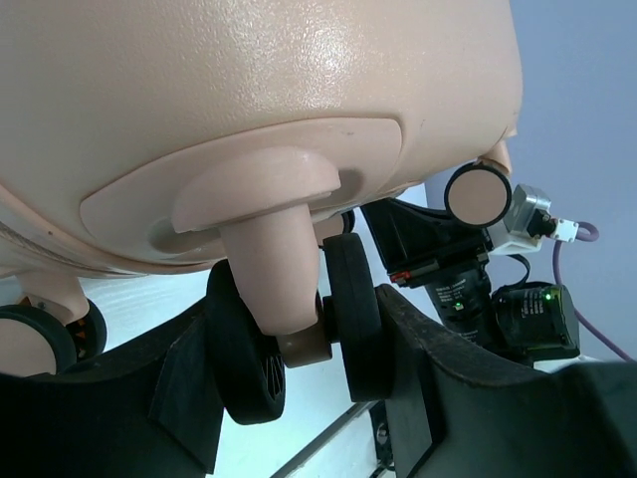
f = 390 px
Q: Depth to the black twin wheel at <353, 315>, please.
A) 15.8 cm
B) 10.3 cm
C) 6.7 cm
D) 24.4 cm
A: B
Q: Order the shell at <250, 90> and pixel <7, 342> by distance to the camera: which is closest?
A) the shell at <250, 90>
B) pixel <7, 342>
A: A
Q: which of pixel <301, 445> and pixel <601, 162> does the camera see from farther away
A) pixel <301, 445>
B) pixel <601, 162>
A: B
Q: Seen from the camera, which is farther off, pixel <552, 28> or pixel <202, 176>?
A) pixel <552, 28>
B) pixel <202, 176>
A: A
